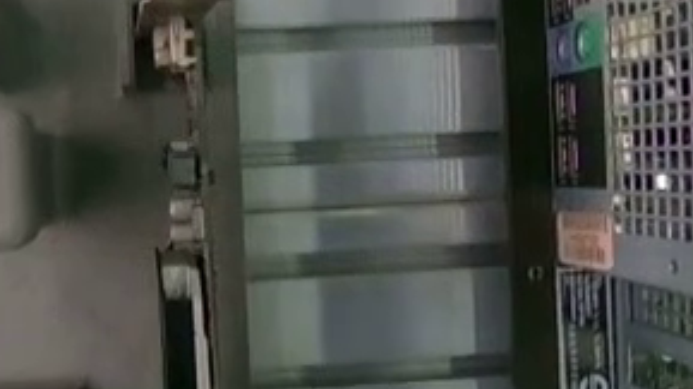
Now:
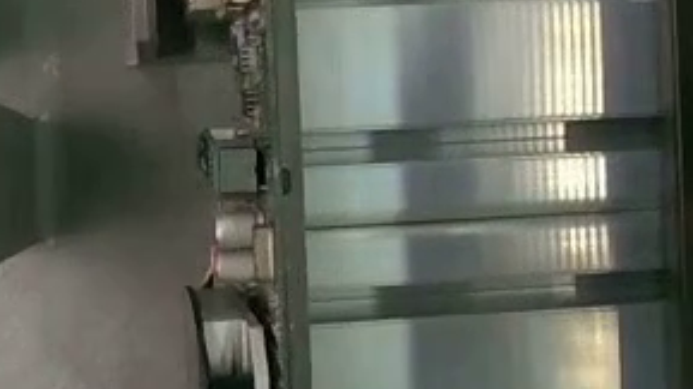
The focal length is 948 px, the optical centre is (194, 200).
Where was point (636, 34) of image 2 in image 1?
[484, 72]
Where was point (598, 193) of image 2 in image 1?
[457, 186]
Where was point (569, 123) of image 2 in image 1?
[438, 136]
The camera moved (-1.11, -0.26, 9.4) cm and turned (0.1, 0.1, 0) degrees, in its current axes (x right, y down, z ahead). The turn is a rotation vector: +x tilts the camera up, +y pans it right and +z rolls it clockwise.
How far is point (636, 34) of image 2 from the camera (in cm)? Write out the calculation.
Same point in image 1: (484, 72)
Lens distortion: small
With the camera's turn undone = (484, 72) rotated by (-0.1, -0.1, 0) degrees = (482, 74)
Shift in x = 482 − 636 = -154 px
Pixels from centre = 482 − 194 = 288 px
Depth = (focal length × move right − pixels from centre × move ahead) / shift = (948 × (-1.11) − 288 × 9.4) / (-154) = (-1052.28 − 2707.2) / (-154) = -3759.48 / (-154) = 24.4 cm
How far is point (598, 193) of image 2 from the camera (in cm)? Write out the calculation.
Same point in image 1: (457, 186)
Lens distortion: small
With the camera's turn undone = (457, 186) rotated by (-0.1, -0.1, 0) degrees = (455, 188)
Shift in x = 455 − 598 = -143 px
Pixels from centre = 455 − 194 = 261 px
Depth = (focal length × move right − pixels from centre × move ahead) / shift = (948 × (-1.11) − 261 × 9.4) / (-143) = (-1052.28 − 2453.4) / (-143) = -3505.68 / (-143) = 24.5 cm
